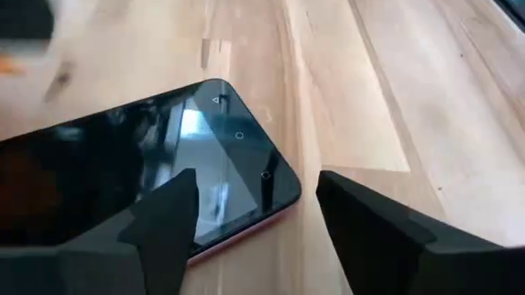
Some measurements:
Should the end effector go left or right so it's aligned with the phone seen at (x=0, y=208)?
left
